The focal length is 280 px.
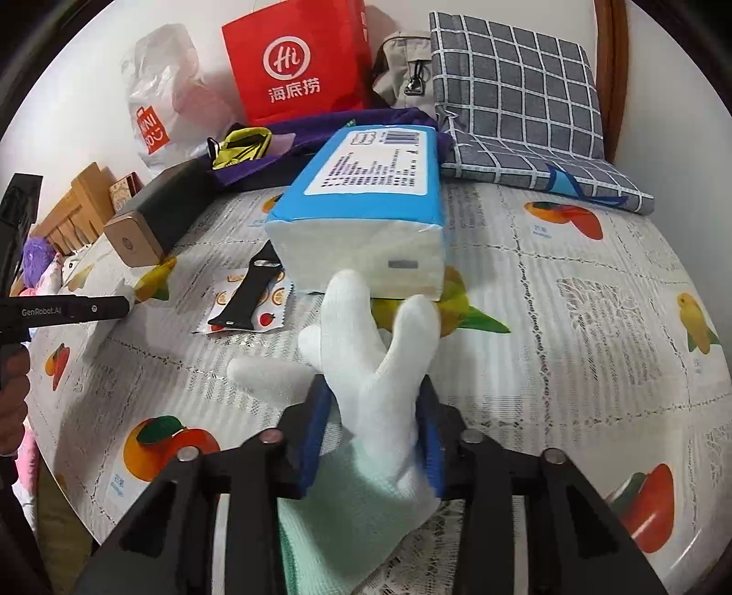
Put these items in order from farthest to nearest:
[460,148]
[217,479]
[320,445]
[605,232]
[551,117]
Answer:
1. [551,117]
2. [460,148]
3. [605,232]
4. [320,445]
5. [217,479]

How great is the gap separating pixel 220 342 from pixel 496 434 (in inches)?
6.20

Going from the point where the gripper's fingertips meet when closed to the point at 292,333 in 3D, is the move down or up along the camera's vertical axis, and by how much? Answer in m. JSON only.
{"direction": "up", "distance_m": 0.024}

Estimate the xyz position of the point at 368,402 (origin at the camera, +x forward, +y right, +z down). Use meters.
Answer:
(0.099, -0.002, 0.033)

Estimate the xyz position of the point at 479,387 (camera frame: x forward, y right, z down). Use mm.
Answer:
(121, 50, 36)

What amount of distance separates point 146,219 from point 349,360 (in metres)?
0.25

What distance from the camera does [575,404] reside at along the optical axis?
4.20 inches

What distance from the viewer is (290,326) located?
0.15 metres

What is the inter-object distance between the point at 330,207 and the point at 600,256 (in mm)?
206

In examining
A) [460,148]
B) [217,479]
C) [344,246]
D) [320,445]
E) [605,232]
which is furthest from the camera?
[460,148]

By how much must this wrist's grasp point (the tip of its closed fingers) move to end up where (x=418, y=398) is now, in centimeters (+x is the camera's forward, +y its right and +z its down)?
(-2.5, 1.7, -0.3)

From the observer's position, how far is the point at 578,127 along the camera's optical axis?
10.15 inches

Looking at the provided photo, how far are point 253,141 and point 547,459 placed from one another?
0.43 m

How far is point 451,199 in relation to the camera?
223 mm

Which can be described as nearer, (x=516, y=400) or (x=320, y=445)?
(x=320, y=445)

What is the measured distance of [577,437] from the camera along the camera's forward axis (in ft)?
0.32

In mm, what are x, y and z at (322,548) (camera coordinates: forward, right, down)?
(74, -18, 86)

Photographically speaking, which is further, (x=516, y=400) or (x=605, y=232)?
(x=605, y=232)

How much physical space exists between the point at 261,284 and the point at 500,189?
22.5cm

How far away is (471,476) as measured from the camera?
64 mm

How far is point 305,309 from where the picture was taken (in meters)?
0.16

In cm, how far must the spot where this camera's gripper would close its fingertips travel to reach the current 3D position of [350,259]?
6.5

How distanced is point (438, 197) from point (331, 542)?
15.5 centimetres

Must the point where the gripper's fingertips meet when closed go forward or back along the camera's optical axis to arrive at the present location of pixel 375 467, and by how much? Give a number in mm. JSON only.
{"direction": "back", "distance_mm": 40}

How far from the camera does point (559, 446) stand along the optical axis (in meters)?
0.10

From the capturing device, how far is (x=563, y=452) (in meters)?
0.06

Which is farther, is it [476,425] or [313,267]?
[313,267]
